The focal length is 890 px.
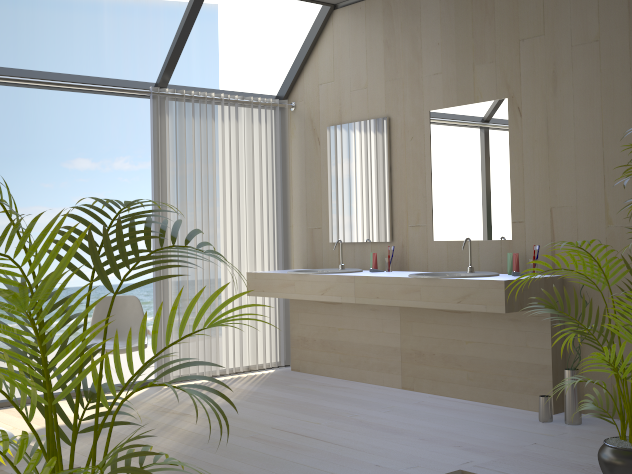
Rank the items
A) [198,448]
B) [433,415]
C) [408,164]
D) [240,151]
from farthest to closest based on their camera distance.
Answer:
[240,151], [408,164], [433,415], [198,448]

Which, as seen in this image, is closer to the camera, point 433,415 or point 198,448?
point 198,448

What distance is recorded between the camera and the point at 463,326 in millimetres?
5479

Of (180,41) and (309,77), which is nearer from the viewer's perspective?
(180,41)

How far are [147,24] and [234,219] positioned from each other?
35.9 ft

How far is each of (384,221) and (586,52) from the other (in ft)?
6.19

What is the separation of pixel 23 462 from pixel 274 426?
1.51 m

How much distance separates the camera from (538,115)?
16.9 ft

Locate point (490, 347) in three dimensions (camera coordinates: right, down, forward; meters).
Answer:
(1.05, 0.66, 5.32)

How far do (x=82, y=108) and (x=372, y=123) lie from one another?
36.3 feet

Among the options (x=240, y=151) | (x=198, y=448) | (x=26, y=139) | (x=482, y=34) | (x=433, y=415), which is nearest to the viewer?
(x=198, y=448)

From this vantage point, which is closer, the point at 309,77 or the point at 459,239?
the point at 459,239

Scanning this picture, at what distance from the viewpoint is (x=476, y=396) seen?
17.8ft

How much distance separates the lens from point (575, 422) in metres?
4.70

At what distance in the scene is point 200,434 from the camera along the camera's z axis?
4.74 metres

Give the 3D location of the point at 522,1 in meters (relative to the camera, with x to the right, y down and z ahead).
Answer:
(1.24, -1.41, 5.23)

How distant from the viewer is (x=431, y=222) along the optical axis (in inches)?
230

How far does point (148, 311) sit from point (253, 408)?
1151cm

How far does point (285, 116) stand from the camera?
692 cm

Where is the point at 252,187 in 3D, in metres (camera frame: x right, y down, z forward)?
(-0.48, -0.38, 6.72)

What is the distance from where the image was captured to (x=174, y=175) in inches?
248

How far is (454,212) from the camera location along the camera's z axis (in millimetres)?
5698

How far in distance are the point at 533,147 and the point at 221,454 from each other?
8.23 ft
